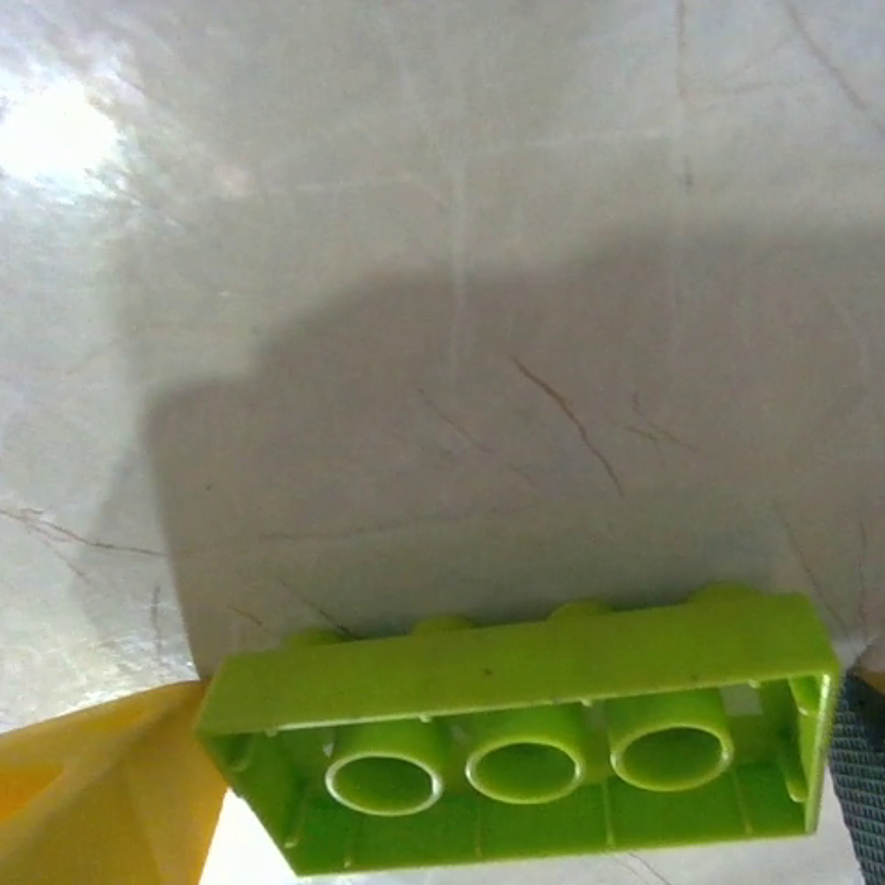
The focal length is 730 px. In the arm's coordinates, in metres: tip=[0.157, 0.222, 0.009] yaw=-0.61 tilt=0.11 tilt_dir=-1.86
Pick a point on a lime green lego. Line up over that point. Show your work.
Lime green lego: pixel (526, 731)
Going straight down, the gripper lands at: (532, 718)
Error right in the image ≈ -0.001 m
Error up in the image ≈ 0.014 m
Image right, in the arm's axes = (cos(yaw), sin(yaw)) = (cos(-0.61), sin(-0.61)) = (0.820, -0.573)
Image up, in the arm's axes = (-sin(yaw), cos(yaw)) = (0.573, 0.820)
Move = error right · image right + error up · image up = -0.001 · (0.820, -0.573) + 0.014 · (0.573, 0.820) = (0.007, 0.012) m
Goal = tip + move = (0.157, 0.222) + (0.007, 0.012) = (0.164, 0.234) m
Length of the move = √(0.007² + 0.012²) = 0.014 m
Lined up to begin with (within 0.02 m)? 0.014 < 0.02, so yes
